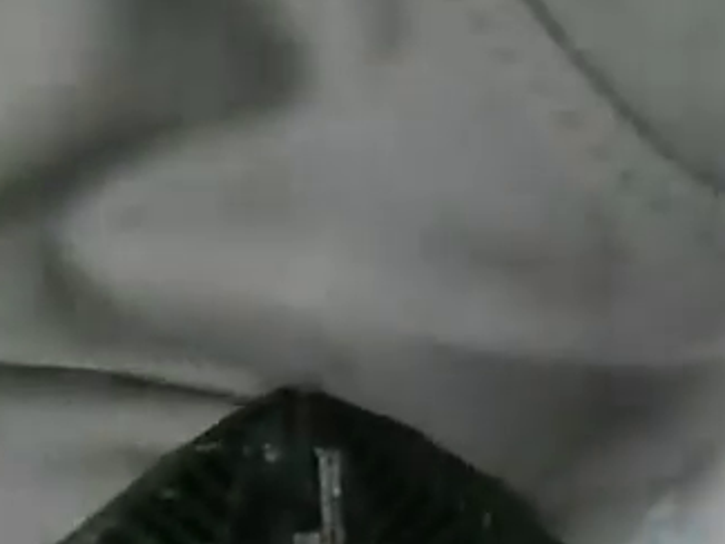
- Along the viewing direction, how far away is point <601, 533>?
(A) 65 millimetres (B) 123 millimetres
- (B) 123 millimetres
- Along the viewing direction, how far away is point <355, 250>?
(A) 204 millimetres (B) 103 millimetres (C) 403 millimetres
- (B) 103 millimetres
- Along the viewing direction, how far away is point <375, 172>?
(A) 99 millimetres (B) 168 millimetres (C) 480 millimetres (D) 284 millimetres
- (A) 99 millimetres
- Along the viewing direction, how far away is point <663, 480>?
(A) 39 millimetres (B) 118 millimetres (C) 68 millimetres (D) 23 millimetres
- (B) 118 millimetres
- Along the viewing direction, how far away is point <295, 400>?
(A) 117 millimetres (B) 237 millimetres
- (A) 117 millimetres
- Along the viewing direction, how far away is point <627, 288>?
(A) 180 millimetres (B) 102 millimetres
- (B) 102 millimetres
